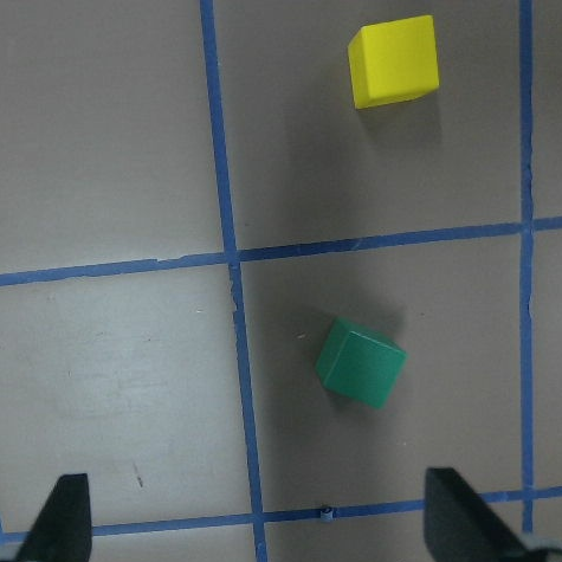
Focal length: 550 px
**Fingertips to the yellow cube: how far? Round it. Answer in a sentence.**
I estimate 13 inches.

